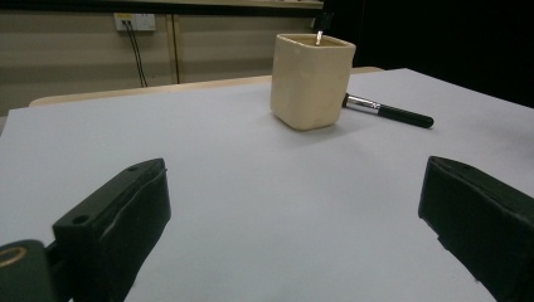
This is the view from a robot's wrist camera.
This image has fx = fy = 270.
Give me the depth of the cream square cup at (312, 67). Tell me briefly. Roughly 31.0 cm from the viewpoint.
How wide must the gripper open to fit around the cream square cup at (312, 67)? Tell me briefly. 9.5 cm, roughly.
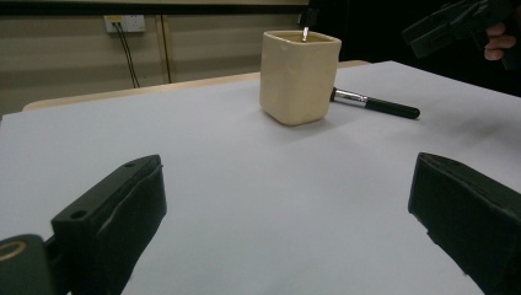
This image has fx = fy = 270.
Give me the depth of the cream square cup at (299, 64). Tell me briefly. Roughly 30.9 cm from the viewpoint.
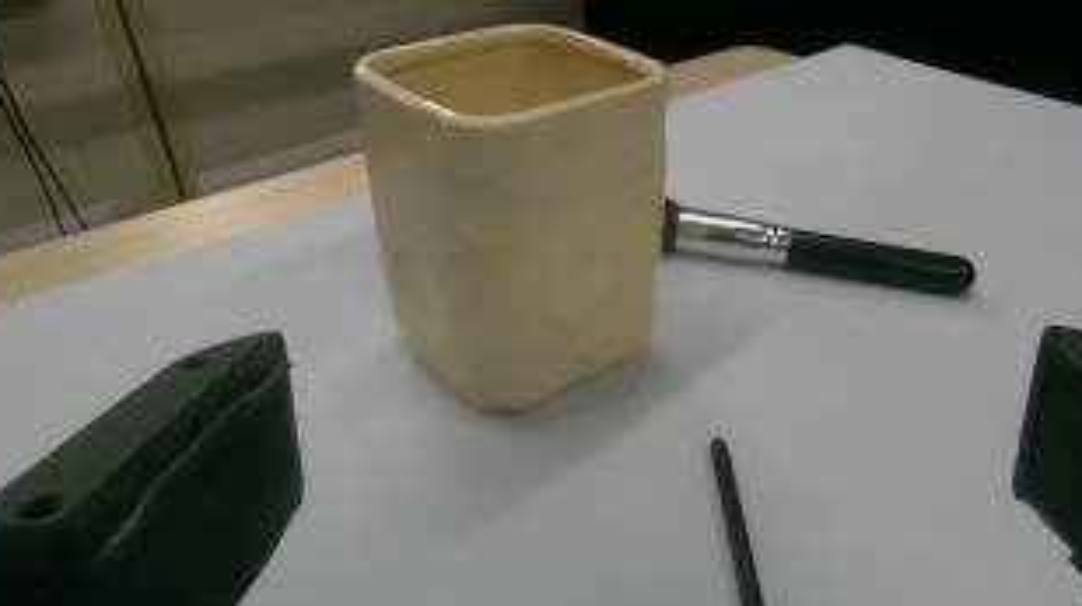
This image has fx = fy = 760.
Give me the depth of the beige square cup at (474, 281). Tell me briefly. Roughly 22.6 cm from the viewpoint.
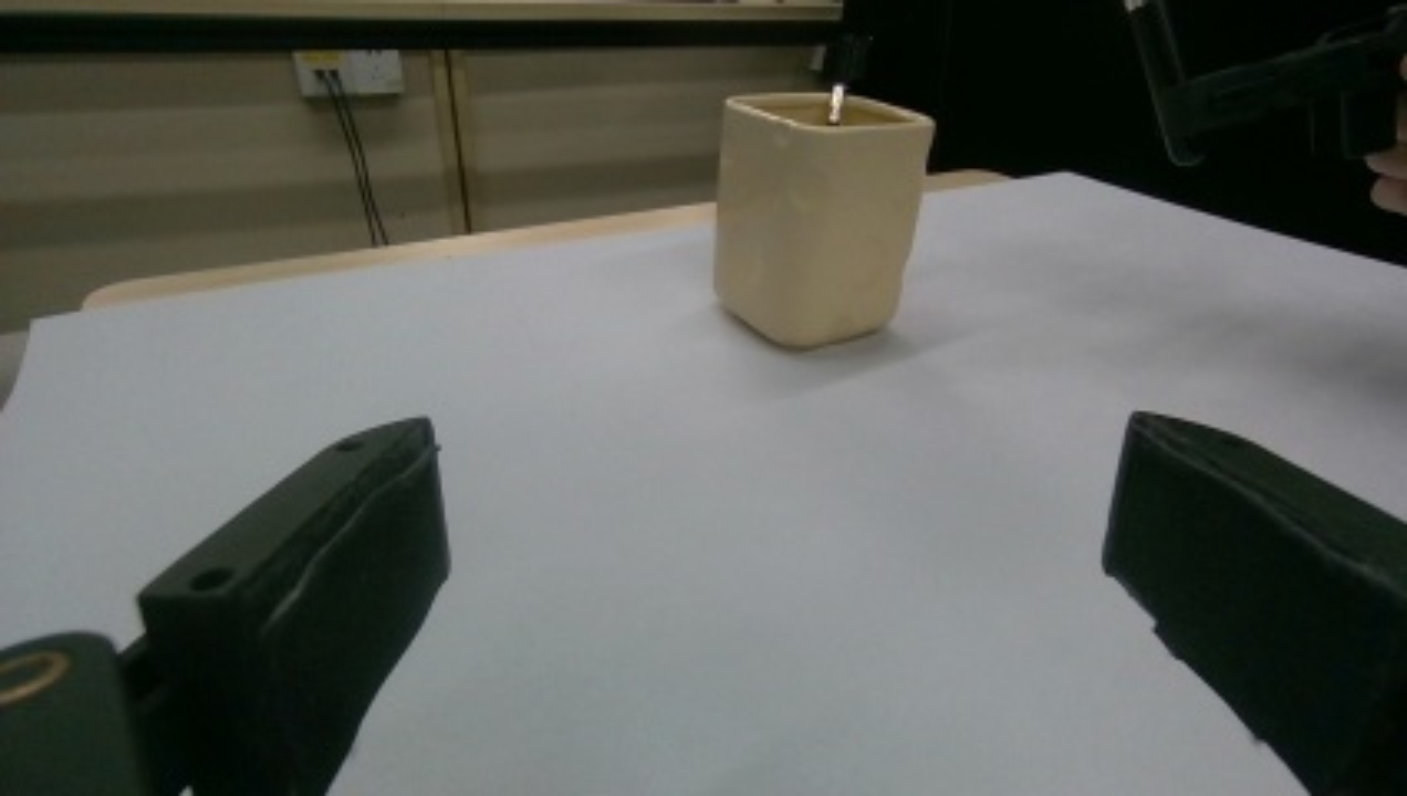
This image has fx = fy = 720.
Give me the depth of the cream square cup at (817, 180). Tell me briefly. Roughly 31.0 cm from the viewpoint.
